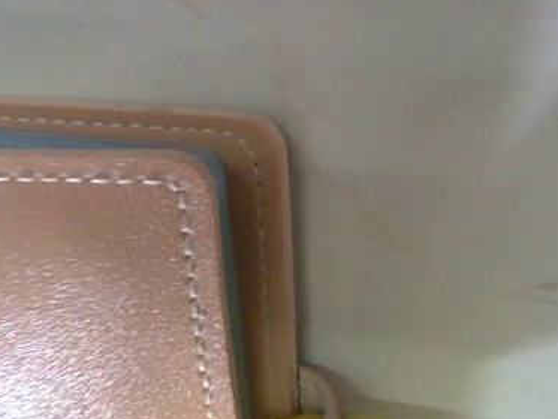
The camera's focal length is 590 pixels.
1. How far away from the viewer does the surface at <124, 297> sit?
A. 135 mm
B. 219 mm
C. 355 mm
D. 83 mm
D
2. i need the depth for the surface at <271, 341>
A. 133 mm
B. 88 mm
B
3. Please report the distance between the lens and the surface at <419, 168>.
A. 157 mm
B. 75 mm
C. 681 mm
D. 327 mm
B
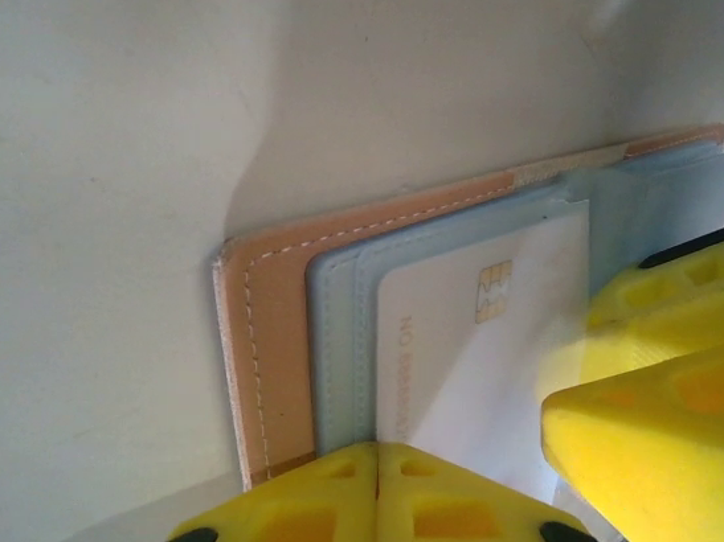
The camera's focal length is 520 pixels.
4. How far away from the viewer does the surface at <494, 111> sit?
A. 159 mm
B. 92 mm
B
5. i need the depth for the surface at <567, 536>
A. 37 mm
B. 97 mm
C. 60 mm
C
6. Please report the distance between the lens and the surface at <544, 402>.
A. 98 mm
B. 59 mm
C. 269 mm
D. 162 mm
A
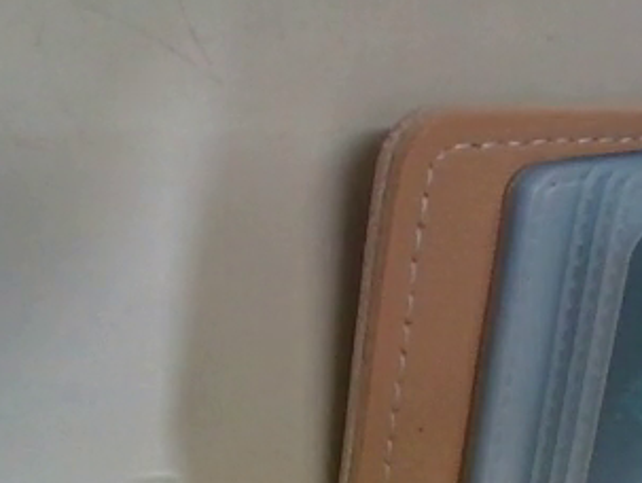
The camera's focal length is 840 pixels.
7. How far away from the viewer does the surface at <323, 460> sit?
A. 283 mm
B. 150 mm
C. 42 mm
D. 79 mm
D
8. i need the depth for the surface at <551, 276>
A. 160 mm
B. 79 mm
B
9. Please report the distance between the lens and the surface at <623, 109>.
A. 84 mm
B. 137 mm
A
